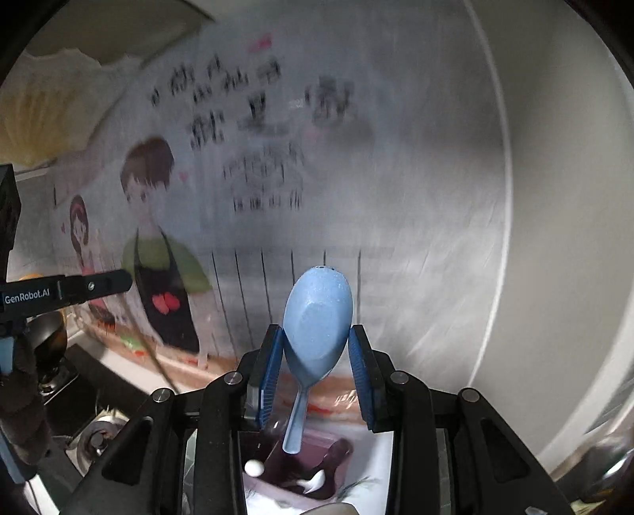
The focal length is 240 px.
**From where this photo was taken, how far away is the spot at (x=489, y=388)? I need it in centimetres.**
22.8 cm

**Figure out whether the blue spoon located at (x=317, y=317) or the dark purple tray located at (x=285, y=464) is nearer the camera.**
The blue spoon

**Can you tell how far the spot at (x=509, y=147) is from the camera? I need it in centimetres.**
18.5 cm

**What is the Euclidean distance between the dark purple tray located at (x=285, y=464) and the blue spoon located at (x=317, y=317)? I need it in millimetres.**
276 mm

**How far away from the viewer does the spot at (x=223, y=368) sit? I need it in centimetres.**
40.7 cm

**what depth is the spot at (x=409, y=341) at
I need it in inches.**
11.7 in

